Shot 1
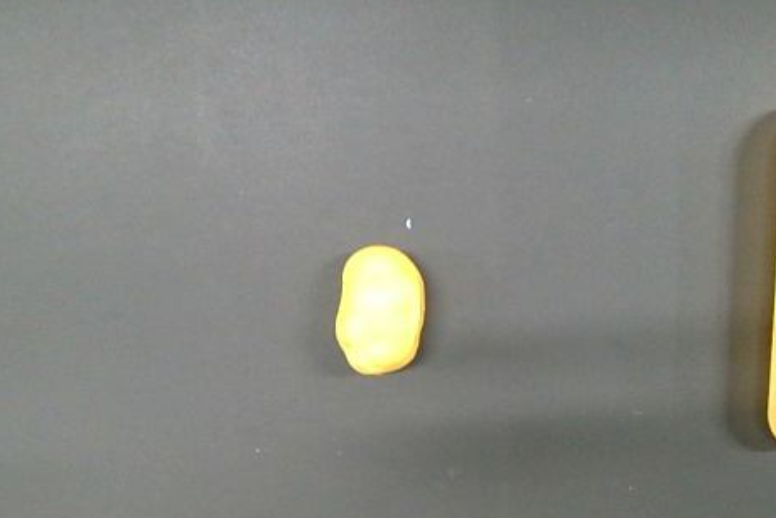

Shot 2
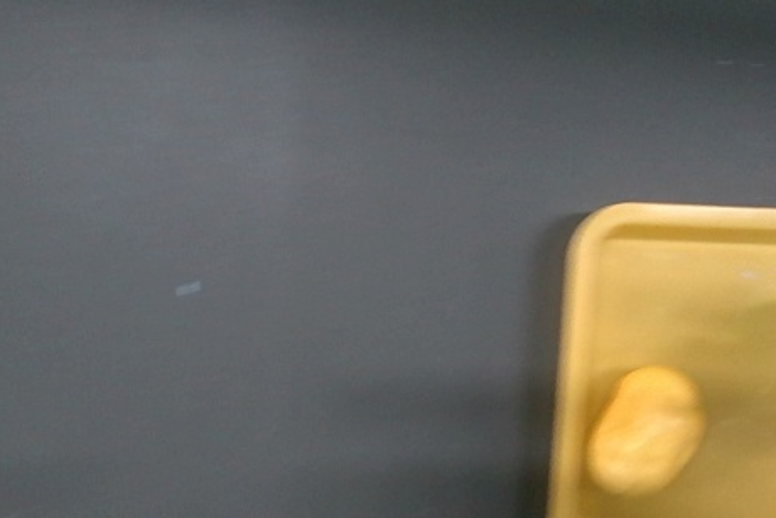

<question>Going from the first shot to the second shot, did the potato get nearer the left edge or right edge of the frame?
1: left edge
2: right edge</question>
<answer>2: right edge</answer>
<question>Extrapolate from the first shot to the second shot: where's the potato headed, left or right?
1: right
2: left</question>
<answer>1: right</answer>
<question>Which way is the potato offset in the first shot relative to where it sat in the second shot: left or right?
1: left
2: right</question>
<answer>1: left</answer>
